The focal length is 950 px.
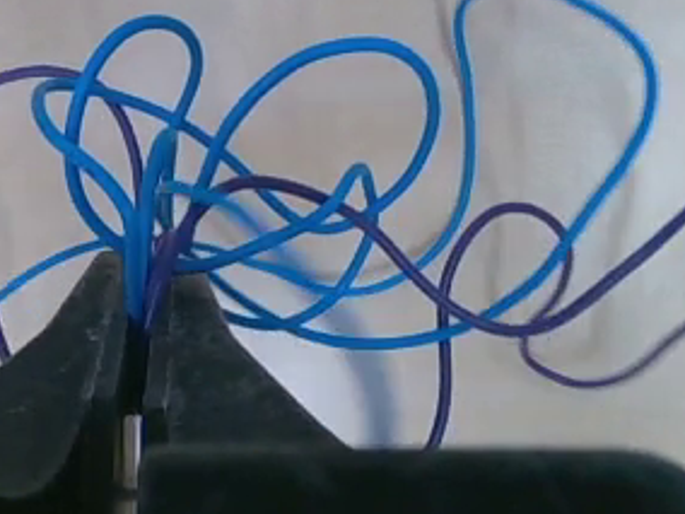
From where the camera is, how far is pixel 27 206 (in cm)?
22.5

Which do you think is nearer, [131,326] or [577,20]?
[131,326]

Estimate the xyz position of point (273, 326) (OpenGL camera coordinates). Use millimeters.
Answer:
(-17, -16, -228)

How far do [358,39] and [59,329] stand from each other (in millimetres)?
126

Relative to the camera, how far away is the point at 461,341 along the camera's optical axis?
8.99 inches

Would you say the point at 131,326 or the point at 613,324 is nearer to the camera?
the point at 131,326

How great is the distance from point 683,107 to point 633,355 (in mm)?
56

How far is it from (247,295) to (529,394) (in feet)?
0.226

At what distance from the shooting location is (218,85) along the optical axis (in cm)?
21.6

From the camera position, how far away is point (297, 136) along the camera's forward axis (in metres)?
0.218

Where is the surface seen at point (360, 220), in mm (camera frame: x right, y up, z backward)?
(4, 9, -222)

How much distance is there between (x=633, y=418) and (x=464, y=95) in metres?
0.083

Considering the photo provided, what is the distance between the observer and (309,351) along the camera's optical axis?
230 millimetres

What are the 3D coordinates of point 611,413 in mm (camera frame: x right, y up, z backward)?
(60, -35, -231)

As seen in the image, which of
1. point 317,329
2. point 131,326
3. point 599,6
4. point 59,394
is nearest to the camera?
point 59,394

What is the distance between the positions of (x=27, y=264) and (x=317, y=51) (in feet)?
0.291

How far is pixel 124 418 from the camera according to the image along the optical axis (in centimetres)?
8.5

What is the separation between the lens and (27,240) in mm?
227

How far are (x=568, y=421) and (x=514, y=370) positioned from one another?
0.055 feet

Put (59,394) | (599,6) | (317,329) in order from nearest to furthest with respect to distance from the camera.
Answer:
1. (59,394)
2. (599,6)
3. (317,329)

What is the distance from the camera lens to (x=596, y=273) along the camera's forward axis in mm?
223

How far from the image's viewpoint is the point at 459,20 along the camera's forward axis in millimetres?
210

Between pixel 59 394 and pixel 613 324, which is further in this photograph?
pixel 613 324
